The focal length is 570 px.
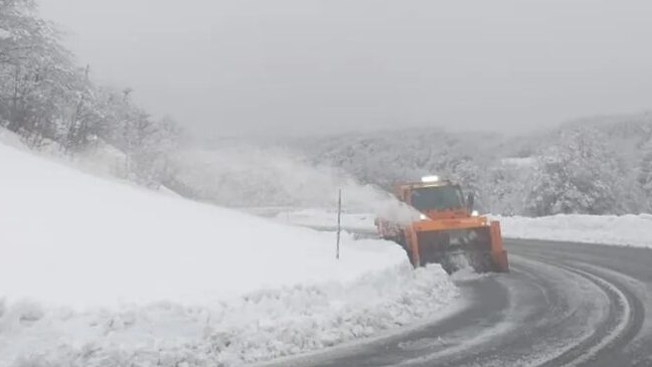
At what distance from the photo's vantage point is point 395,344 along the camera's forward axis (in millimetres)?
6653

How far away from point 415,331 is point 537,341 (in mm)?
1489

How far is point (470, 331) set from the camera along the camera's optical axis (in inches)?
287

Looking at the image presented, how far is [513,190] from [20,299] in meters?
65.1

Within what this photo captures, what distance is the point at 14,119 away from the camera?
79.5 feet

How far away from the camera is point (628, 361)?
5.72 metres

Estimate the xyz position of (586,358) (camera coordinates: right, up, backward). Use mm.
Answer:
(2681, -1789, -5854)

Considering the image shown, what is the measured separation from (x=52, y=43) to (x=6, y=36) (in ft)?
8.37

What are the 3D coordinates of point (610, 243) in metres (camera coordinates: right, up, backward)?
(10.23, -2.13, -20.24)

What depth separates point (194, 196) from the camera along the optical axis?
3025 cm

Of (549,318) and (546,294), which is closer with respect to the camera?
(549,318)

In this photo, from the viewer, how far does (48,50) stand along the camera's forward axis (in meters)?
24.9

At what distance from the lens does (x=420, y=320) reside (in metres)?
8.10

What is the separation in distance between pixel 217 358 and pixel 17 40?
21653 millimetres

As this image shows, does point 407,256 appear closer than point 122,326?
No

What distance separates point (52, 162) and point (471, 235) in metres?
10.9

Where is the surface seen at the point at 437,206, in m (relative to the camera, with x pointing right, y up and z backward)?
(2.86, -0.57, -14.42)

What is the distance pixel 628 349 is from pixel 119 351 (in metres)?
5.26

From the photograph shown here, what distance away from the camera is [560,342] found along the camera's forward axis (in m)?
6.57

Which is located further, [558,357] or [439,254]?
[439,254]

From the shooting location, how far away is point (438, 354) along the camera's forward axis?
20.1ft

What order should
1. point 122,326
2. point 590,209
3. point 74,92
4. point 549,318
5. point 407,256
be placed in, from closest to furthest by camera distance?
1. point 122,326
2. point 549,318
3. point 407,256
4. point 74,92
5. point 590,209

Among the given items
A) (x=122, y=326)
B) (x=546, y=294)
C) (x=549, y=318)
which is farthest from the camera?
(x=546, y=294)
